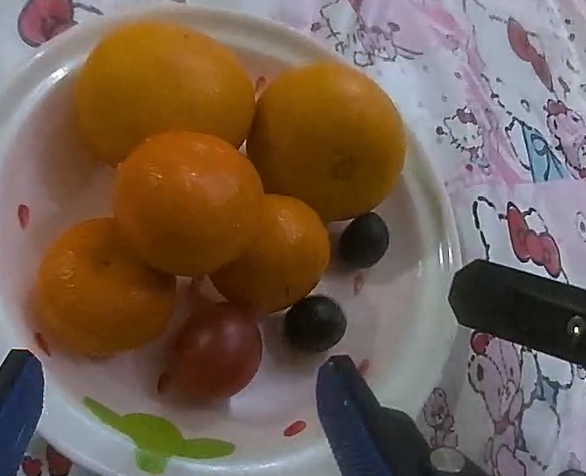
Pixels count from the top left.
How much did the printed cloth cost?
I can't tell its price from the photo.
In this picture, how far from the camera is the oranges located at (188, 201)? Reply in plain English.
The camera depth at the oranges located at (188, 201) is 12.5 centimetres.
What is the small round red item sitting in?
It is sitting in a white dish with red and green markings.
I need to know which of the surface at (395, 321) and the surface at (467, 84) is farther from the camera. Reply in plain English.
Between the surface at (395, 321) and the surface at (467, 84), the object deeper in the scene is the surface at (467, 84).
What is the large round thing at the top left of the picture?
It is an orange-coloured citrus fruit that looks like an orange.
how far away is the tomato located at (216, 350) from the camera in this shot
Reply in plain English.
The tomato located at (216, 350) sits 15.3 centimetres from the camera.
